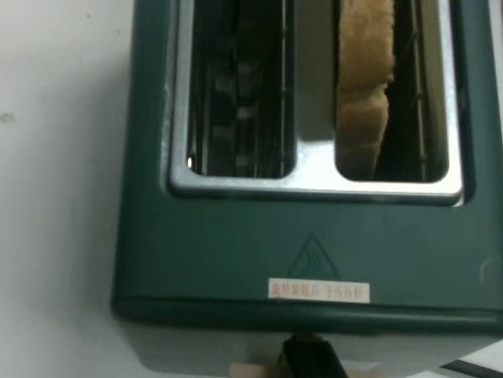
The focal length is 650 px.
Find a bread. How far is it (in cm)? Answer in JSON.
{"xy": [365, 85], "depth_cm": 21.1}
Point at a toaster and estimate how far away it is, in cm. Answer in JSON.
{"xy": [216, 260], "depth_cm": 20.4}
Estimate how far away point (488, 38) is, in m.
0.229
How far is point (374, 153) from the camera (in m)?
0.224
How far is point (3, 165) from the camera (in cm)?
38.0
